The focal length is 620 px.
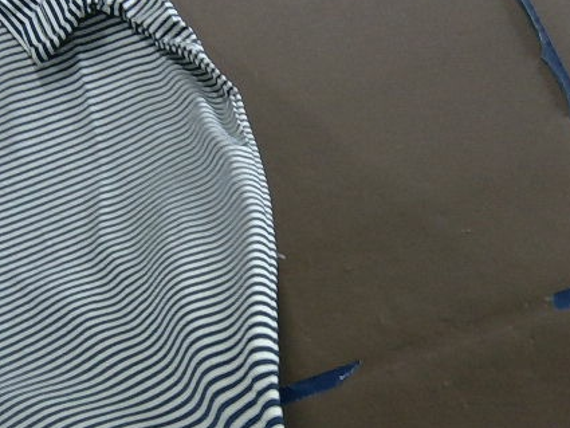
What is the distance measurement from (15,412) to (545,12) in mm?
395

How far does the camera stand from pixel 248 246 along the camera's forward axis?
0.32 metres

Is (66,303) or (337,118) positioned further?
(337,118)

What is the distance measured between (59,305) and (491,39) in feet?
1.04

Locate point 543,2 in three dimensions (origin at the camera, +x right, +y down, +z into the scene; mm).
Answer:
(164, -135, 407)

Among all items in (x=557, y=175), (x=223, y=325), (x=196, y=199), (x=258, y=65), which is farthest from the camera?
(x=258, y=65)

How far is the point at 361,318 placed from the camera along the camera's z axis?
38.7cm

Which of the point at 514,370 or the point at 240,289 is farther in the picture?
the point at 514,370

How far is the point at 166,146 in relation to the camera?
37.9 centimetres

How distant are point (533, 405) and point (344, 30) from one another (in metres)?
0.26

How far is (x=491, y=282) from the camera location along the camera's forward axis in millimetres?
381

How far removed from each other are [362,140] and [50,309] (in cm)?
22.1

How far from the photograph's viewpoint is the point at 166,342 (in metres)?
0.32

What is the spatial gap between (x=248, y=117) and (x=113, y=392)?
0.20 m

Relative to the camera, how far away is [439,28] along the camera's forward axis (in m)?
0.41

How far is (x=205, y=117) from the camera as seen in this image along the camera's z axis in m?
0.38

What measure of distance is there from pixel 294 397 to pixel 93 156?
0.642 ft

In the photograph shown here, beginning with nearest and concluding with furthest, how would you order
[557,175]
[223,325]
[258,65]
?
[223,325] → [557,175] → [258,65]

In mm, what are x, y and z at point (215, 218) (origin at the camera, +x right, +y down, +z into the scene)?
(-39, 2, 345)

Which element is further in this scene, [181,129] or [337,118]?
[337,118]

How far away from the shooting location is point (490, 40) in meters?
0.41

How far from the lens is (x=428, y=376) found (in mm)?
377

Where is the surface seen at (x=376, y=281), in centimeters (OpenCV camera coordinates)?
(5.6, 4.1, 39.0)
